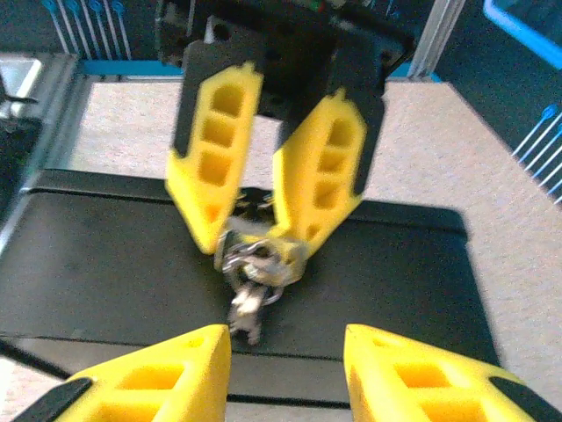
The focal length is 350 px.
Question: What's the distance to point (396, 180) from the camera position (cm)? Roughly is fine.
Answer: 51 cm

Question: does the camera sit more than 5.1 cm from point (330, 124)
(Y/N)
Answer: Y

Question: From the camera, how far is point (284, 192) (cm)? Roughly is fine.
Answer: 15 cm

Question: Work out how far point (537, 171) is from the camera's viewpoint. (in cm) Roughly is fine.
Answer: 55 cm

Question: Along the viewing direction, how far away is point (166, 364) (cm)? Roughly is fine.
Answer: 7 cm

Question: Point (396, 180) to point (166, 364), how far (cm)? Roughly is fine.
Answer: 49 cm

